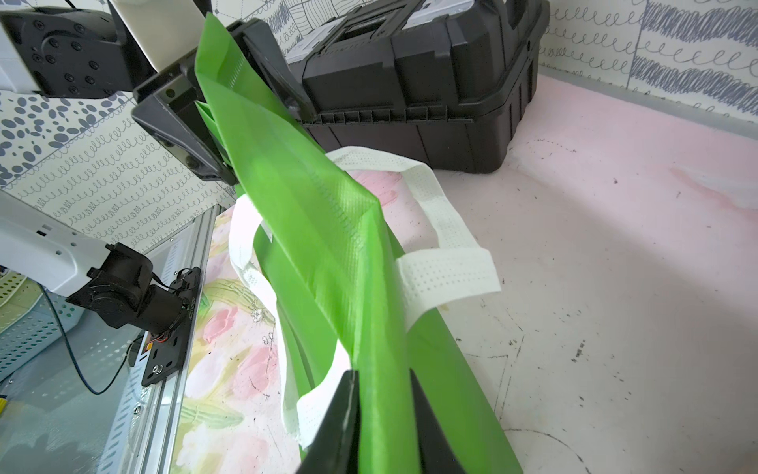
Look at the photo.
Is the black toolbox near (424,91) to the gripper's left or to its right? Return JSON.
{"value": "right"}
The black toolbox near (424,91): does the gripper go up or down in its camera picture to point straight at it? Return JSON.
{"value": "up"}
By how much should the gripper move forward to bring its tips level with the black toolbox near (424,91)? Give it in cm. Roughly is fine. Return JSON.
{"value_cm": 29}
